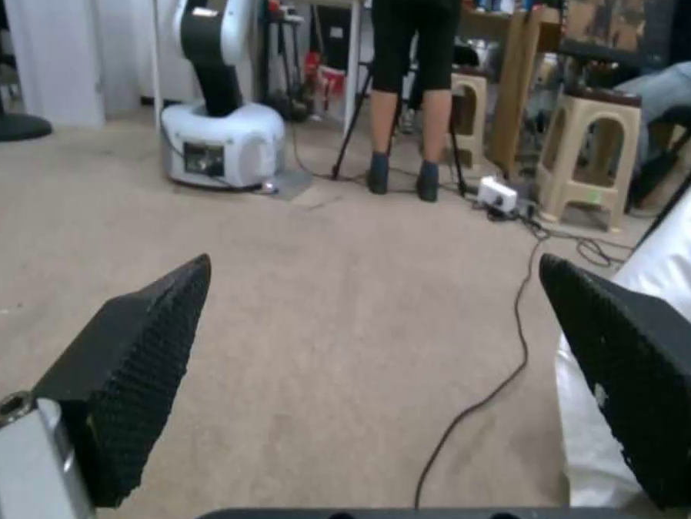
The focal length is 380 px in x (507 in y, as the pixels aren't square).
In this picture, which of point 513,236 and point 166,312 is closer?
point 166,312

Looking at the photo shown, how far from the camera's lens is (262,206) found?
1.469 m

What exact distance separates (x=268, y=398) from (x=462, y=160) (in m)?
1.955

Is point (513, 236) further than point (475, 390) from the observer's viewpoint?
Yes

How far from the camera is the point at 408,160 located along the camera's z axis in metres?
2.201

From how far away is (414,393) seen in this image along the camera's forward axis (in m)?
0.798

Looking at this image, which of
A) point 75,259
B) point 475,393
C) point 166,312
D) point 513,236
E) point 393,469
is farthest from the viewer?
point 513,236

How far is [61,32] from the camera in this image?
180.9 centimetres

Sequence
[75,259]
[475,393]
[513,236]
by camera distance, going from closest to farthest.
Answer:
[475,393], [75,259], [513,236]

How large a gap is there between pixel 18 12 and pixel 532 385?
242.2 centimetres

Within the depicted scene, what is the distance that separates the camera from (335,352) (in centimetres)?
87.1

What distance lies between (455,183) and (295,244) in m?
1.066

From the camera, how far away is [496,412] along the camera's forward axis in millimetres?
779

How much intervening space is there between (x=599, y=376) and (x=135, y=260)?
118.6cm

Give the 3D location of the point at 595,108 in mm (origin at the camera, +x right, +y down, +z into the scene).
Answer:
(1099, -500, 1648)

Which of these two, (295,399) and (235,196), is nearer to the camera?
(295,399)

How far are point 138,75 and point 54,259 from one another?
163.0 cm

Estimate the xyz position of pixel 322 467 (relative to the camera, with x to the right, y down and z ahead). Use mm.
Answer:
(-39, 267, 640)

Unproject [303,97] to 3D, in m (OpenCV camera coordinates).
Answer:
(-0.310, -0.900, 2.776)

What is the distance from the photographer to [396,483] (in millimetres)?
632

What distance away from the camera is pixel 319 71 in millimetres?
2779

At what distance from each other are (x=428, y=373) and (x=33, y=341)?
0.860 m

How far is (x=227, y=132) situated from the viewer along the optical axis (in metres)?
1.463
